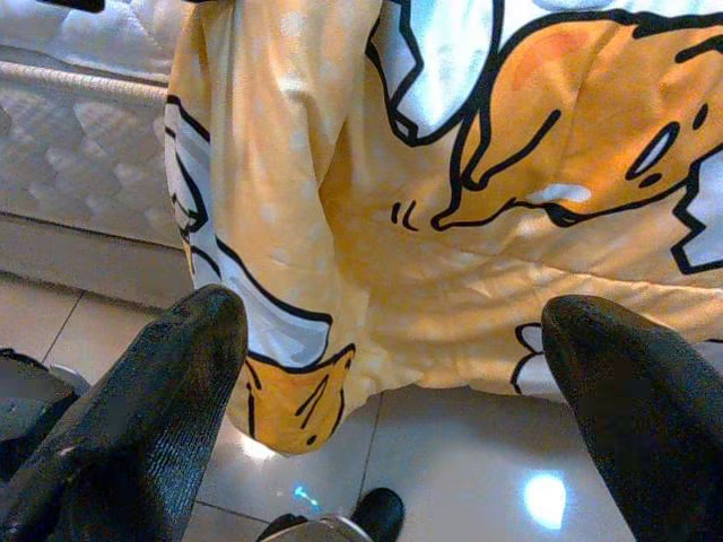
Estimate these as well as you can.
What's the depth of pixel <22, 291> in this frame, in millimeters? It's roughly 818 millimeters from the lens.
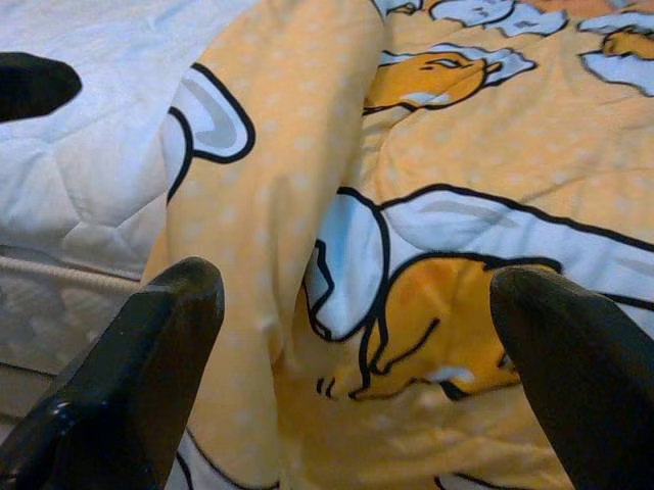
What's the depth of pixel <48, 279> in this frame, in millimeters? It's roughly 365 millimeters from the lens.
